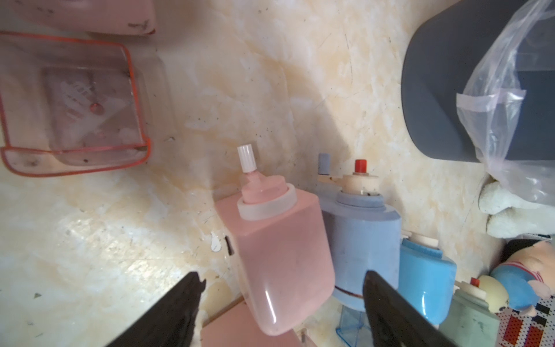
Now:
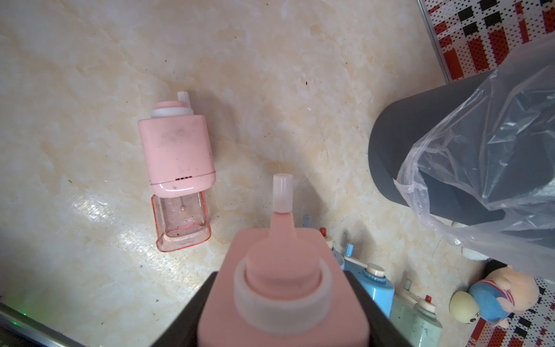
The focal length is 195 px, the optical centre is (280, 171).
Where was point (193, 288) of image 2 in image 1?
[123, 269]
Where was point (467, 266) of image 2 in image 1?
[489, 247]
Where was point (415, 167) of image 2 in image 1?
[511, 59]
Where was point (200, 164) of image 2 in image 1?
out of view
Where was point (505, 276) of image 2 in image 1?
[534, 256]
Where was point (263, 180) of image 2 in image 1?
[256, 87]
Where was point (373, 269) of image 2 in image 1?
[423, 237]
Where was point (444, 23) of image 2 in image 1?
out of view
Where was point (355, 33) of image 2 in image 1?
out of view
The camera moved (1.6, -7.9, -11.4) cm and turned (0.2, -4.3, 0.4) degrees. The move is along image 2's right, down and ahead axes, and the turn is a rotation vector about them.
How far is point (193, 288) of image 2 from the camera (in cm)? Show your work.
Same point in image 1: (123, 269)
Lens distortion: small, but non-square pixels can throw off triangulation
Depth by eye: about 25.7 cm
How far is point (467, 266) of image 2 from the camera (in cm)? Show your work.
Same point in image 1: (489, 247)
Lens distortion: small
With the camera's turn undone = (489, 247) rotated by (-0.2, 4.3, -0.4) degrees = (524, 253)
Parallax in x = 524 - 467 = 57 px
Pixels from centre = 524 - 280 = 244 px
Depth = (focal length * move right - pixels from centre * move ahead) / parallax = (195 * 1.6 - 244 * (-11.4)) / 57 = (312 - (-2781.6)) / 57 = 3093.6 / 57 = 54.3 cm
